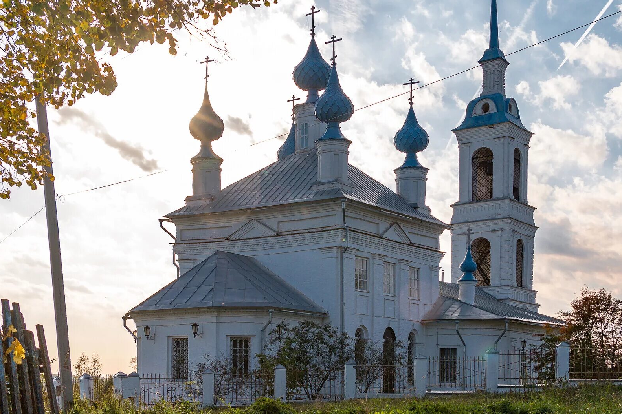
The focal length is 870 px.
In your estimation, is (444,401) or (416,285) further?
(416,285)

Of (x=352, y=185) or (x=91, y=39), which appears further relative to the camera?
(x=352, y=185)

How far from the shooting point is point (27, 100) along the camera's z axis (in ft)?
33.1

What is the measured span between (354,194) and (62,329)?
1416 centimetres

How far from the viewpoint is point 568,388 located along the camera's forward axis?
61.0 feet

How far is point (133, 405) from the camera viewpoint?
687 inches

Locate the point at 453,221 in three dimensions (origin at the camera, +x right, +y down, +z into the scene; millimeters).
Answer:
(7091, 725, 42972)

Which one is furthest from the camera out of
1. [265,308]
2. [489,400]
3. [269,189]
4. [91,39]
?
[269,189]

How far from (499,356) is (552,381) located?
282 inches

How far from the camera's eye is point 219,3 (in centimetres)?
854

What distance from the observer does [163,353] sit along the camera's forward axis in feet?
85.9

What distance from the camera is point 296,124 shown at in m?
35.1

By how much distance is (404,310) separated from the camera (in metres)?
30.4

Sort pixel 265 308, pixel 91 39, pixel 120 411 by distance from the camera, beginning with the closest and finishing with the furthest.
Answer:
1. pixel 91 39
2. pixel 120 411
3. pixel 265 308

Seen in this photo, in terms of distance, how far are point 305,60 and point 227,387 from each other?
1543cm

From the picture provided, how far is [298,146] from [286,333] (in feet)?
35.9

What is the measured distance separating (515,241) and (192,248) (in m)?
17.4

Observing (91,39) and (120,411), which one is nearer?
(91,39)

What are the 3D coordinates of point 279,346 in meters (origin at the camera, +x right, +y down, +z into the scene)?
(-0.92, 4.13, 25.62)

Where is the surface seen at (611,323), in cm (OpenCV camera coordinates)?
(1042, 405, 2972)

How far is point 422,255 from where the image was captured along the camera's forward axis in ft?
104

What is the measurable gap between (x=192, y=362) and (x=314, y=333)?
3.69 meters

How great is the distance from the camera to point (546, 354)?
27.8m
